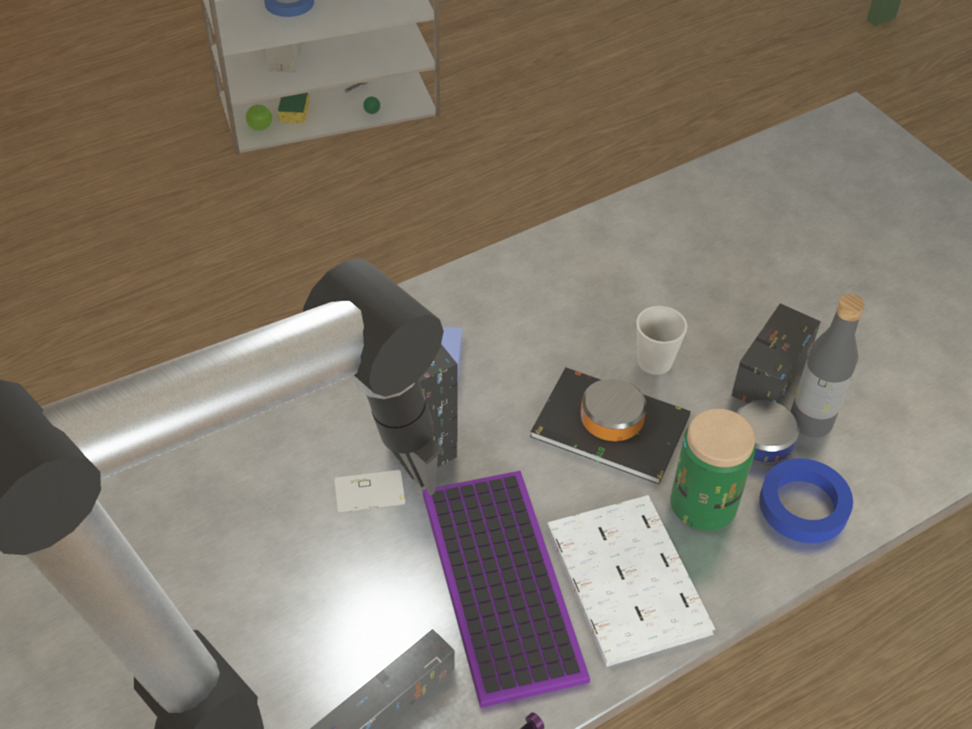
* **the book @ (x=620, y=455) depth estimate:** 1.6 meters.
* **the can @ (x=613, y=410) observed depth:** 1.7 meters.
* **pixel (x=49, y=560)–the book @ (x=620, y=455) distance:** 0.8 meters.
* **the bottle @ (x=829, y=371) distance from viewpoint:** 1.6 meters.
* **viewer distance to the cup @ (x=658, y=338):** 1.8 meters.
